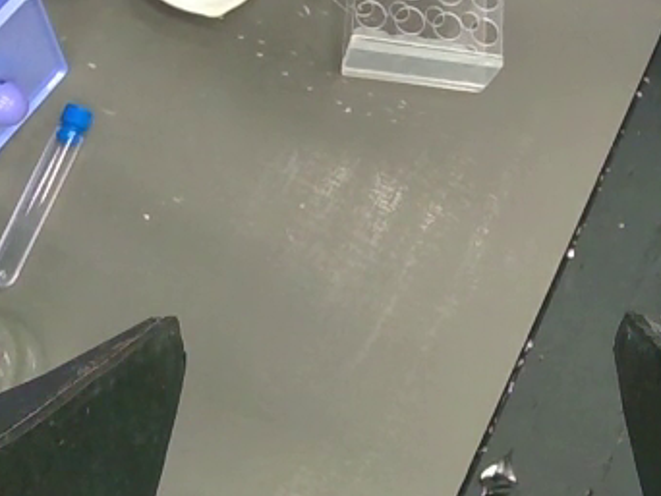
Input: What is the Euclidean distance between the spot at (x=600, y=410) and the spot at (x=188, y=311), in centimeters?
Output: 20.9
Input: How far from the camera would you say the spot at (x=188, y=311) is, in centimeters?
Output: 35.7
Input: What distance separates the spot at (x=551, y=342) from the camera, in centimeters?
Output: 37.5
Input: Tell me: the spot at (x=149, y=375) or the spot at (x=341, y=58), which is nearer the camera?
Output: spot at (x=149, y=375)
Input: Report the depth value at the spot at (x=600, y=410). Answer in centimeters.
Output: 37.2
Input: I'm checking: the spot at (x=335, y=356) further than 30 centimetres from the camera? (Y/N)
Output: Y.
Input: How far is it from the spot at (x=149, y=375) over to the spot at (x=551, y=342), in centimeters?
Output: 28.2
Input: Along the viewing direction, how far away is the spot at (x=344, y=66), in centimeters?
Output: 38.4
